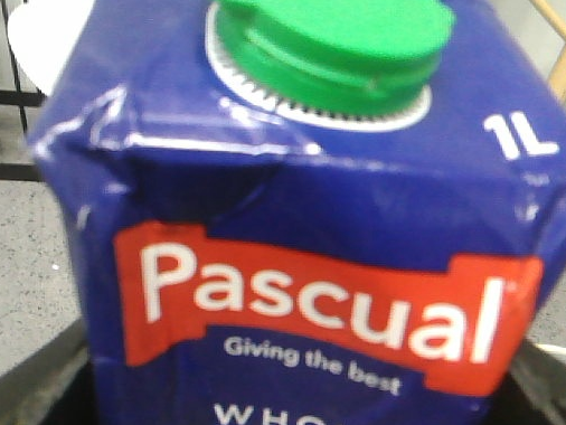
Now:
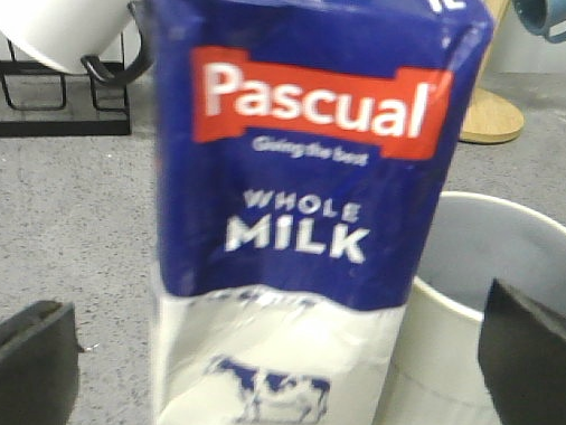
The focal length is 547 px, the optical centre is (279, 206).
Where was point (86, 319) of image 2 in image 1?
out of view
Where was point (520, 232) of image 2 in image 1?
out of view
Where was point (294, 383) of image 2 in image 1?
out of view
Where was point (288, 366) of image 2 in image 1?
out of view
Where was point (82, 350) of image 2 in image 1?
out of view
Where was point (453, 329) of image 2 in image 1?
out of view
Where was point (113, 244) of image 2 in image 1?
hidden
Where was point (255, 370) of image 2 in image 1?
out of view
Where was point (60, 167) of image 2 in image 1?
hidden
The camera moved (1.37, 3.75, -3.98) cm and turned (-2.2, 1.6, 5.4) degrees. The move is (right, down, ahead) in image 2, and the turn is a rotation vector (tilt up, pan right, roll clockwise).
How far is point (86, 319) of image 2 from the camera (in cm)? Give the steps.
Same point in image 1: out of view, so can't triangulate
Depth by eye ≈ 28.0 cm
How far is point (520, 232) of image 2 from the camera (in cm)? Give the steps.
Same point in image 1: out of view, so can't triangulate
Depth by eye ≈ 22.8 cm
